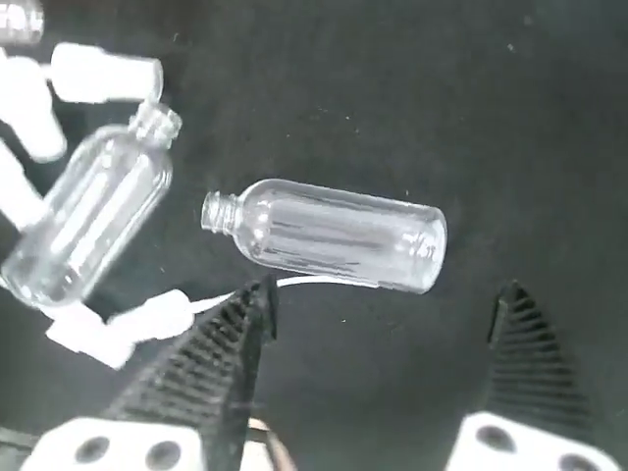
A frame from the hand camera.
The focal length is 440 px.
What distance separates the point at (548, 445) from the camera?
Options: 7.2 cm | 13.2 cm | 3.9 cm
7.2 cm
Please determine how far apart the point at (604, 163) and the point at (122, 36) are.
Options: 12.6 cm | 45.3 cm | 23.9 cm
23.9 cm
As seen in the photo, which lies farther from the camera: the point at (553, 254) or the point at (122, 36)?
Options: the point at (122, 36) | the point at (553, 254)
the point at (553, 254)
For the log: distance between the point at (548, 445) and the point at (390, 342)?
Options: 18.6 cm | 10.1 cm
18.6 cm
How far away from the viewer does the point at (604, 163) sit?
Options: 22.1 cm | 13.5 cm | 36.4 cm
22.1 cm
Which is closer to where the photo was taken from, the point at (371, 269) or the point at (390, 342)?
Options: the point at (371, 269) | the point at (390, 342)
the point at (371, 269)
